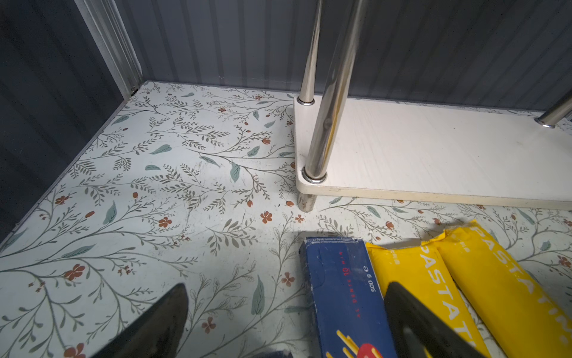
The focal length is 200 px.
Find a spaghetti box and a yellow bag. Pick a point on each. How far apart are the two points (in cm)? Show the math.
Spaghetti box: at (354, 332), depth ≈ 16.9 cm
Yellow bag: at (513, 322), depth ≈ 19.6 cm
Gap across the image ≈ 16.5 cm
Depth gap = 19.6 − 16.9 = 2.7 cm
Straight-line distance = √(gap across the image² + depth gap²) = √(16.5² + 2.7²) = 16.7 cm
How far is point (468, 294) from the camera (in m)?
0.22
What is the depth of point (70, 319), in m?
0.19
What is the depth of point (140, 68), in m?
0.48
